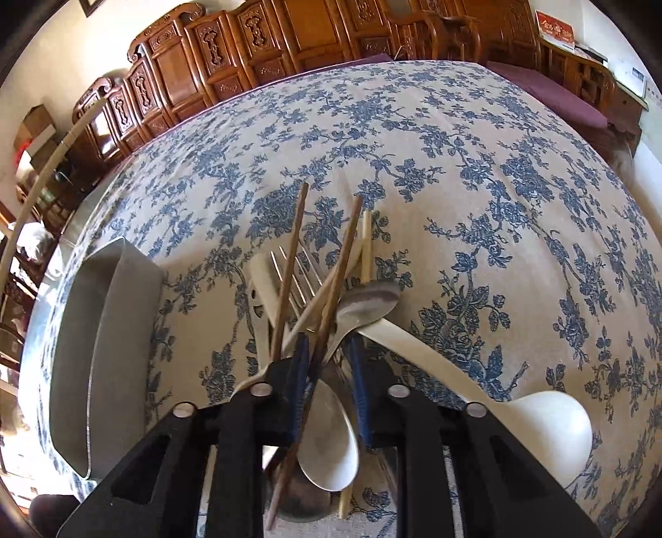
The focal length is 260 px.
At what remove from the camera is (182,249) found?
0.718ft

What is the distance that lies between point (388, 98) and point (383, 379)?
361mm

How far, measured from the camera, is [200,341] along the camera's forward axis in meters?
0.162

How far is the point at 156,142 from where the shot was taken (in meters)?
0.512

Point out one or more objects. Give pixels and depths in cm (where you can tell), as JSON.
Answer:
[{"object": "white spoon bowl", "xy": [331, 439], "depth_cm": 10.0}, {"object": "metal fork", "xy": [296, 273], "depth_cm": 17.0}, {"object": "white ladle", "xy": [550, 431]}, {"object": "metal spoon", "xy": [368, 302], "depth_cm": 13.3}, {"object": "brown chopstick", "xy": [331, 298], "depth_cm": 14.0}]

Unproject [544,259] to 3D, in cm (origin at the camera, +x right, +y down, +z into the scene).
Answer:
(14.8, -1.4, 12.9)

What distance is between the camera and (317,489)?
3.92 inches

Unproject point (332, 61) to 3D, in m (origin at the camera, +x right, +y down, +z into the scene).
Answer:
(0.011, -0.966, 0.824)

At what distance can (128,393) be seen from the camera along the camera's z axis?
131mm

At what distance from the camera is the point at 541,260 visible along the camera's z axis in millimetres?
130

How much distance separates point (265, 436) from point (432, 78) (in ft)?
1.685

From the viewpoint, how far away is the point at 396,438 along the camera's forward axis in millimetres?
62

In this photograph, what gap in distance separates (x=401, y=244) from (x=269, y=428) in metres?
0.136

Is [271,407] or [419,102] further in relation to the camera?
[419,102]

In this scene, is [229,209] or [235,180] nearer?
[229,209]

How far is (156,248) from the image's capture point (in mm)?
235

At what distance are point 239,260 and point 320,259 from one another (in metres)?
0.067

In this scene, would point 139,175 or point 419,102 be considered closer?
point 419,102
